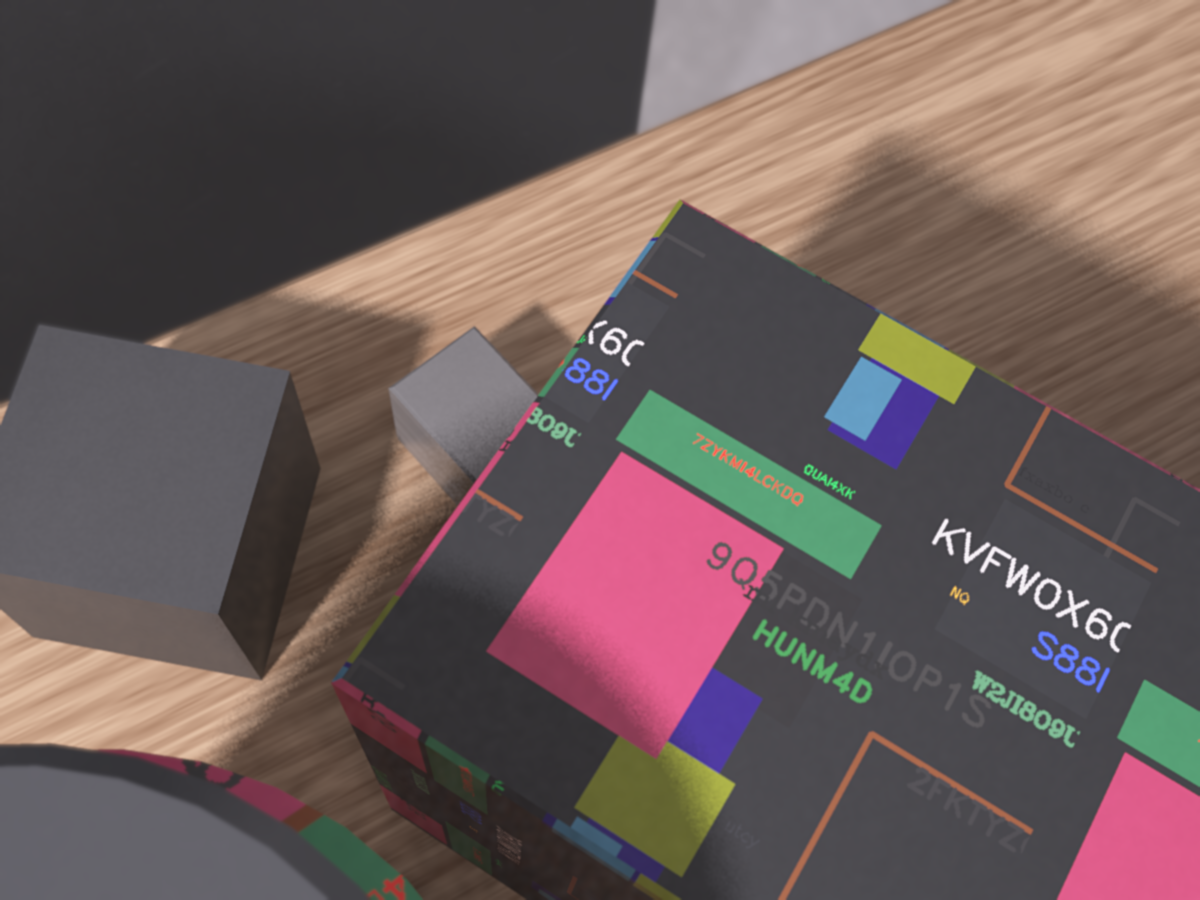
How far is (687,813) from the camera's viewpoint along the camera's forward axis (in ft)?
0.440

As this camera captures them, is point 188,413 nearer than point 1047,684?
No

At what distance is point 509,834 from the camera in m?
0.156

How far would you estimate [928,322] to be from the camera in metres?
0.252

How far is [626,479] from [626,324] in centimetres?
1.8

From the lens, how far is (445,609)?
5.53 inches

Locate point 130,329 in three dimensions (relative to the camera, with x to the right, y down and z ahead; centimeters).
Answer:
(-23.1, -5.9, 69.0)

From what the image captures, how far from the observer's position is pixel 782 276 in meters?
0.158

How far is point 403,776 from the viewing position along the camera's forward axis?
0.551 ft

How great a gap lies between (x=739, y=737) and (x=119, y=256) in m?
0.563

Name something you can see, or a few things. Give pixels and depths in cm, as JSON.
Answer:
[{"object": "block", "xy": [151, 500], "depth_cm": 19.1}]

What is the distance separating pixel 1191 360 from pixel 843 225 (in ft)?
0.219

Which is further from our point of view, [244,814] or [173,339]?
[173,339]

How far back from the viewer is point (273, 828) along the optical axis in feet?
0.324

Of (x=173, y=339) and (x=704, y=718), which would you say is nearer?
(x=704, y=718)

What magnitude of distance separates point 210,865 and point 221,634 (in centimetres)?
10.2

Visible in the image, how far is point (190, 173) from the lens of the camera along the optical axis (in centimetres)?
61.2

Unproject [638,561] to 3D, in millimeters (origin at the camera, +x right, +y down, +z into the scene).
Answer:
(4, 11, 144)
